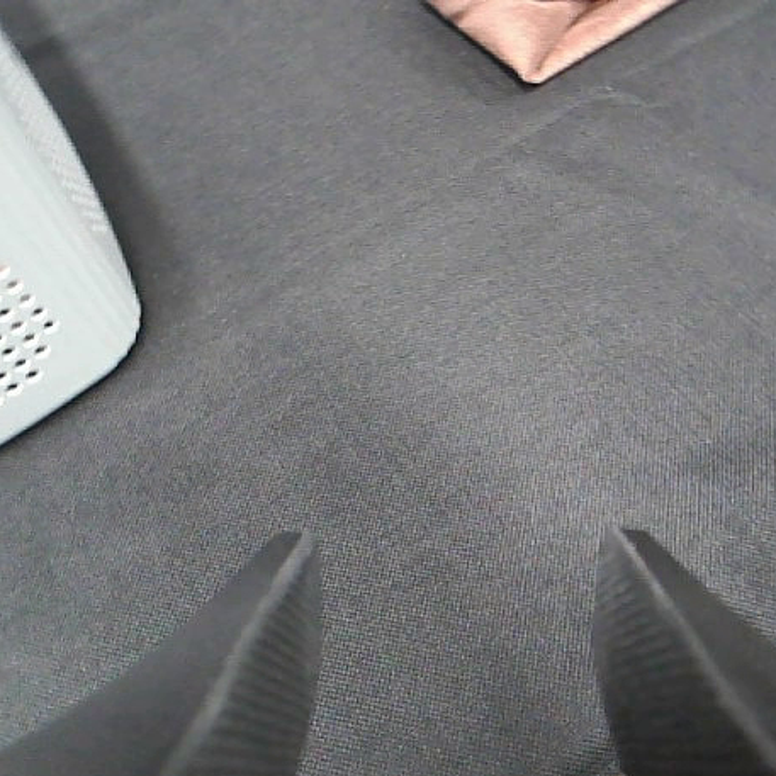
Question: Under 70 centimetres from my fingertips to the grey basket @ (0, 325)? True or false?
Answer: True.

